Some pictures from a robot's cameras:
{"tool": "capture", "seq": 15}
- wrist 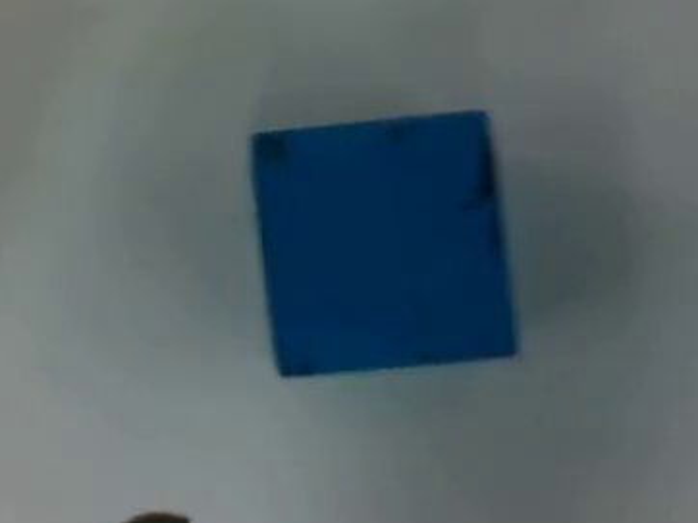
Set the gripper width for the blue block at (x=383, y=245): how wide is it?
4.8 cm
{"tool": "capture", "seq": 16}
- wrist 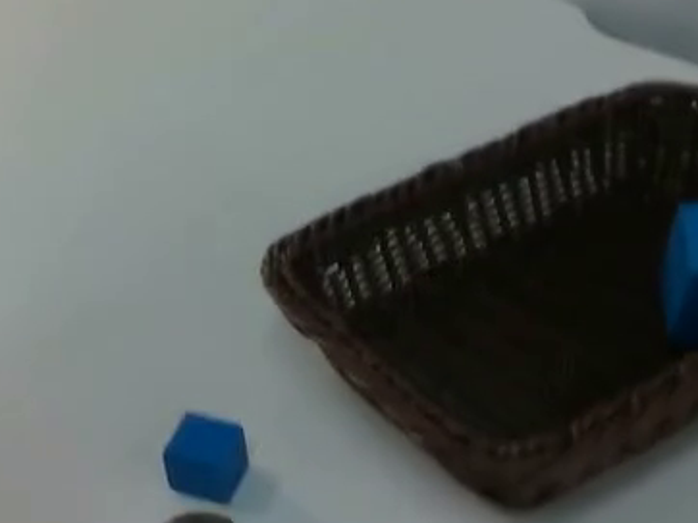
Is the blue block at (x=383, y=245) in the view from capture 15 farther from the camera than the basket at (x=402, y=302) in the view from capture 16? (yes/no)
no
